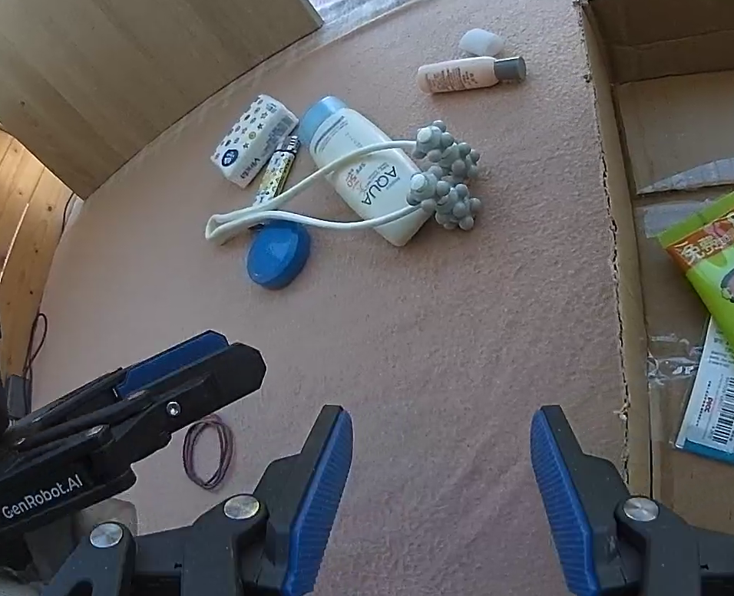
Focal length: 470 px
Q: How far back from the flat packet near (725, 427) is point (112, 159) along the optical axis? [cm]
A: roughly 51.7 cm
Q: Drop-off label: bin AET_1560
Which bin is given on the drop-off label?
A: AET_1560
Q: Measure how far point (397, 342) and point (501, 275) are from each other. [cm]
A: roughly 6.5 cm
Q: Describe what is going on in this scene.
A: Dark gripper jaws with blue pads reach over a pinkish cloth-covered surface. Several small items lie ahead, including bottles, a white packet and a round blue object. An open cardboard box holding some packets is on the right.
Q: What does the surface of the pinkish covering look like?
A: Soft and slightly fuzzy
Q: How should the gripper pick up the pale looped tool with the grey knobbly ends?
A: Gently, by its thin handle
